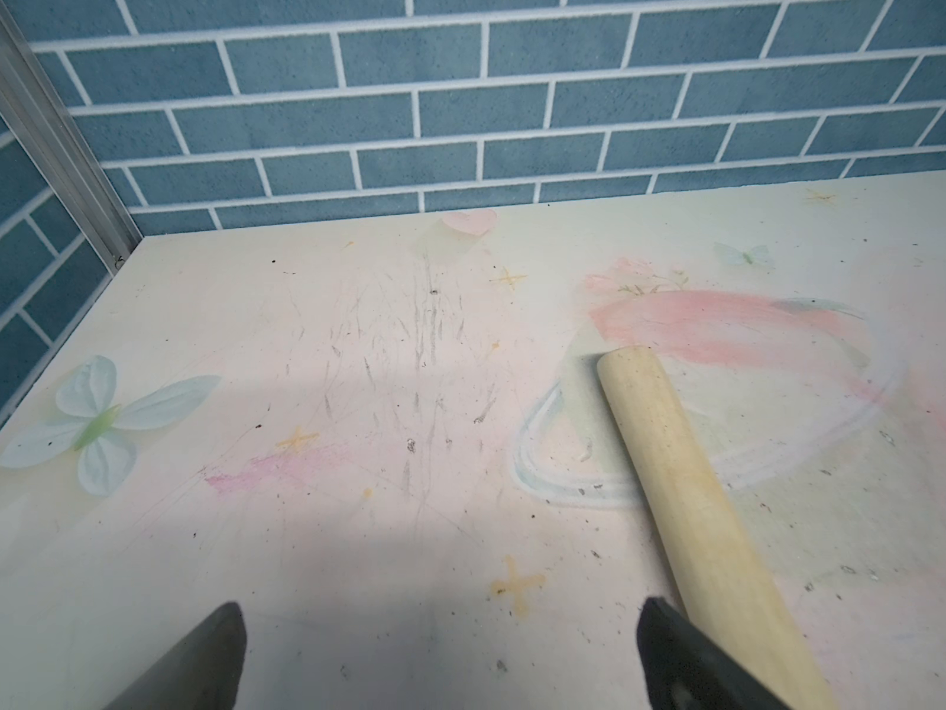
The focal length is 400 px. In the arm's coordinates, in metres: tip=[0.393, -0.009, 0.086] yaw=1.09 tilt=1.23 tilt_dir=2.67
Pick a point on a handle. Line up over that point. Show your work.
Handle: pixel (678, 491)
Going straight down, the gripper lands at: (445, 672)
Gap right in the picture ≈ 0.104 m
Gap up in the picture ≈ 0.059 m
Picture right, in the arm's axes = (cos(yaw), sin(yaw)) = (cos(1.09), sin(1.09)) = (0.462, 0.887)
Picture up, in the arm's axes = (-sin(yaw), cos(yaw)) = (-0.887, 0.462)
Move = gap right × picture right + gap up × picture up = 0.104 × (0.462, 0.887) + 0.059 × (-0.887, 0.462) = (-0.004, 0.120) m
Goal = tip + move = (0.393, -0.009) + (-0.004, 0.120) = (0.389, 0.111) m
Length of the move = √((-0.004)² + 0.120²) = 0.120 m
Lined up before moving (within 0.02 m)? 0.120 ≥ 0.02, so no
